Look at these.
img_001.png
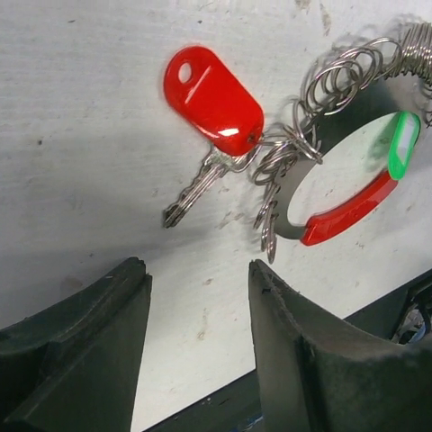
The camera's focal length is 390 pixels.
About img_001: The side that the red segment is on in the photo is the right.
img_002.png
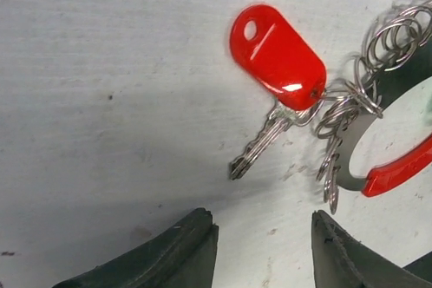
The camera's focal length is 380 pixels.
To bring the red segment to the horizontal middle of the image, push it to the left.
